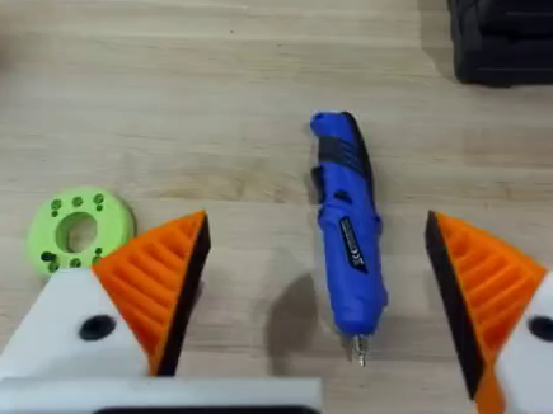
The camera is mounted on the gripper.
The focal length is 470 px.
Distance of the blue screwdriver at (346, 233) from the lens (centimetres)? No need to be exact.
39
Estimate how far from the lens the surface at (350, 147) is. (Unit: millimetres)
415
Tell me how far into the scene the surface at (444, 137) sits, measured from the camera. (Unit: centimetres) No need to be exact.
45
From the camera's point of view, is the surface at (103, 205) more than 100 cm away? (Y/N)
N.
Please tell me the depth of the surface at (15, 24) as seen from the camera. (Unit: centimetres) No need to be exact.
53
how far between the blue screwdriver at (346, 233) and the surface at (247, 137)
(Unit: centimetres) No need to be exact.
15
